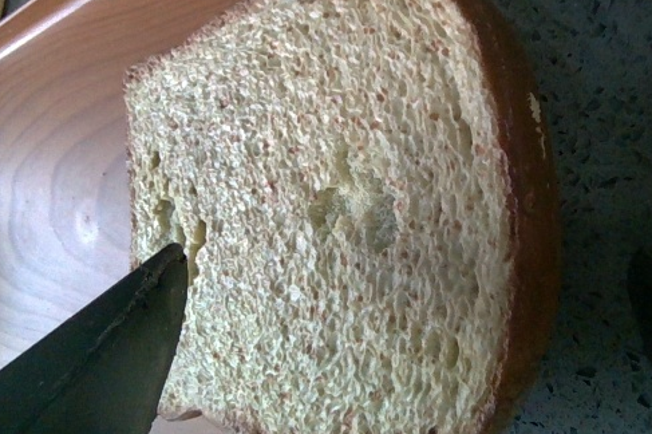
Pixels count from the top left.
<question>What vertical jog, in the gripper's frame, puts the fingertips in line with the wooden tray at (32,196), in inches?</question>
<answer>down by 3.2</answer>
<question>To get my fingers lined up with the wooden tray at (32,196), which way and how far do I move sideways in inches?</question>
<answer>left by 6.6</answer>
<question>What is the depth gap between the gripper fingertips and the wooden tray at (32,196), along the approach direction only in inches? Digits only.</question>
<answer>5.2</answer>
